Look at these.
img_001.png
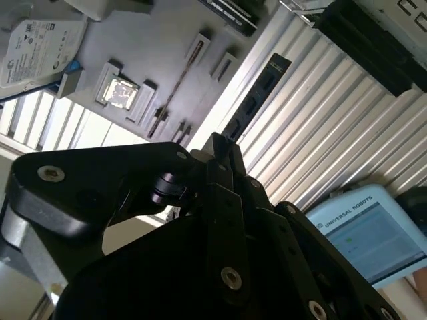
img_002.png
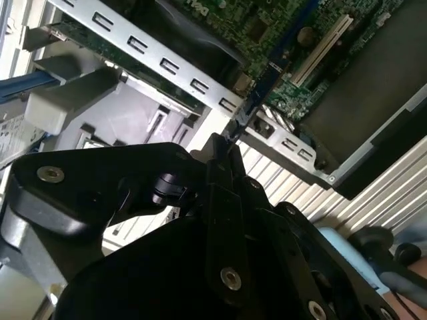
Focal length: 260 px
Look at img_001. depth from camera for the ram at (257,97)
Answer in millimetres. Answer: 144
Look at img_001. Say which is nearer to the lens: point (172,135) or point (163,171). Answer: point (163,171)
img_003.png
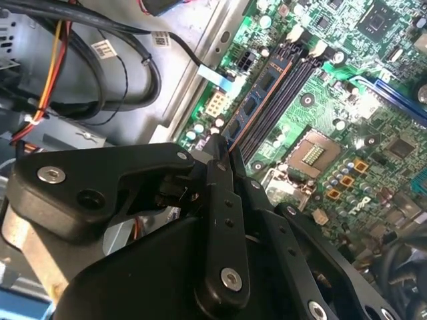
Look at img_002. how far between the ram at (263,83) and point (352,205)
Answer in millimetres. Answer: 363
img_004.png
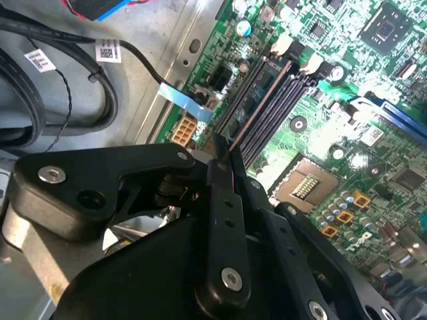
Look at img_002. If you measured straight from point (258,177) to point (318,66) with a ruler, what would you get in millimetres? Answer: 173
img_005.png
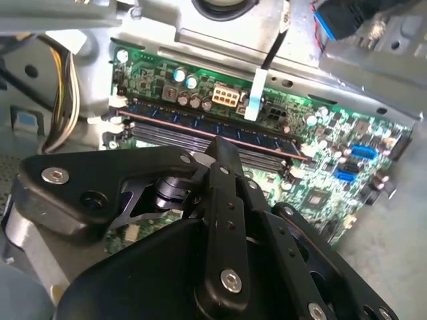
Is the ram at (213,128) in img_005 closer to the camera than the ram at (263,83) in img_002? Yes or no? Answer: No.
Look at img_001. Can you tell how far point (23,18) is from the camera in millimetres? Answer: 201
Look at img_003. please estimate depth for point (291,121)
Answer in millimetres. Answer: 232
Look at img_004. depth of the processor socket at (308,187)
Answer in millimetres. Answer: 206
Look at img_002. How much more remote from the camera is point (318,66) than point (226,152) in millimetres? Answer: 172
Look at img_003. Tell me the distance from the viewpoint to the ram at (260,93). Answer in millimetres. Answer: 206
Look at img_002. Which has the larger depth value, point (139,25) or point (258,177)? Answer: point (258,177)
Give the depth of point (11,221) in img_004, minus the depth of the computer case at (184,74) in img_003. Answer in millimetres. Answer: -160
